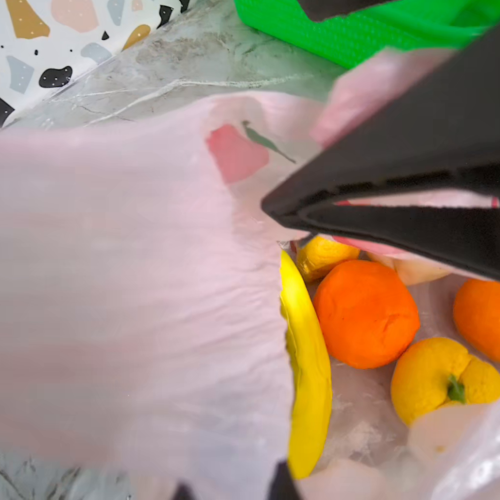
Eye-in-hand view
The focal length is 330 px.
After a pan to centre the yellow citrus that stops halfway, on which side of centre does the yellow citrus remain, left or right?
right
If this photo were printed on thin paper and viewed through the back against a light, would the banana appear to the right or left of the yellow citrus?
right
